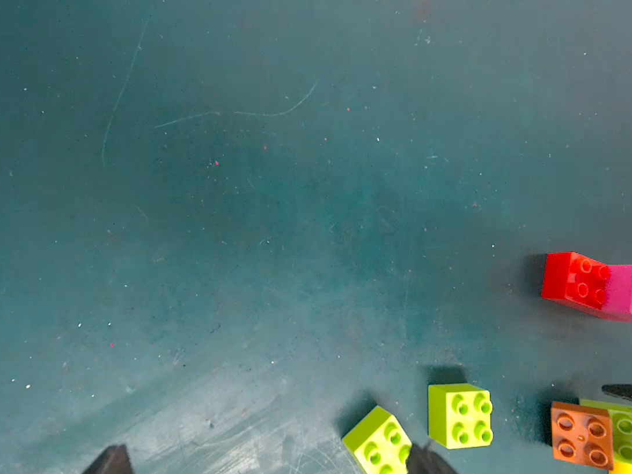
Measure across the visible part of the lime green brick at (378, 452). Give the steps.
Real size: about 3.2 cm
Edges: (360, 466), (405, 433)
Size in the image = sqrt((405 - 360)^2 + (466 - 433)^2) = 56 px
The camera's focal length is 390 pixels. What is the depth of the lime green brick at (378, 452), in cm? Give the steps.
Depth = focal length * real size / size in the image = 390 * 3.2 / 56 = 22.3 cm
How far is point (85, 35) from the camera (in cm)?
22.1
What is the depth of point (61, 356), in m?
0.21
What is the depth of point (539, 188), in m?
0.28
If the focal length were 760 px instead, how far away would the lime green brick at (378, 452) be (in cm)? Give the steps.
Depth = focal length * real size / size in the image = 760 * 3.2 / 56 = 43.4 cm
